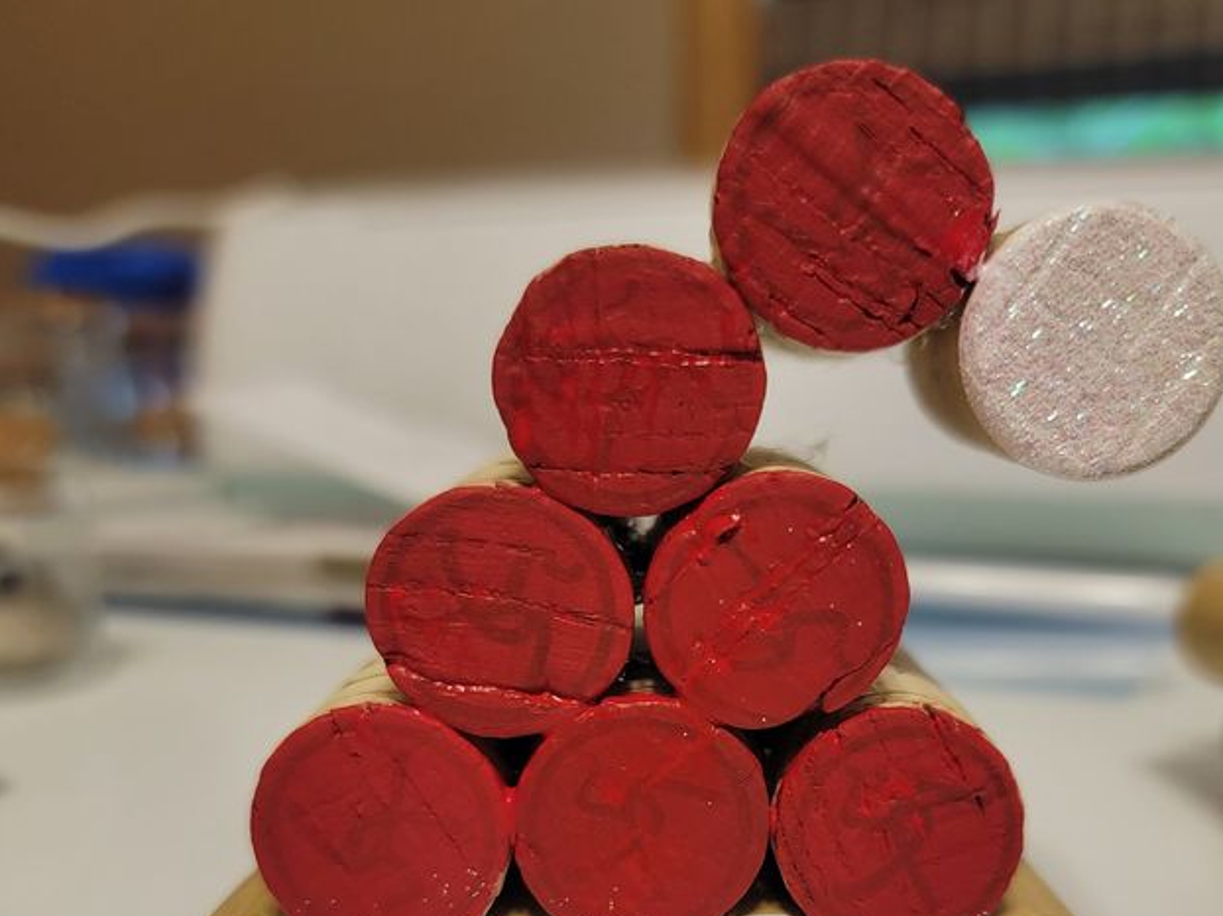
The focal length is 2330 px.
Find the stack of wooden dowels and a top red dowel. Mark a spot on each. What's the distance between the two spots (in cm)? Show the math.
Stack of wooden dowels: at (700, 698), depth: about 21.6 cm
Top red dowel: at (852, 205), depth: about 20.9 cm
Offset in the image plane: about 4.6 cm
Depth offset = 21.6 - 20.9 = 0.7 cm
Straight-line distance = sqrt(offset in the image plane^2 + depth offset^2) = sqrt(4.6^2 + 0.7^2) = 4.7 cm
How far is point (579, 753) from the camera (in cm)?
21.6
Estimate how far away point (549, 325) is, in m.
0.210
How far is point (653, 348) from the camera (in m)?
0.210
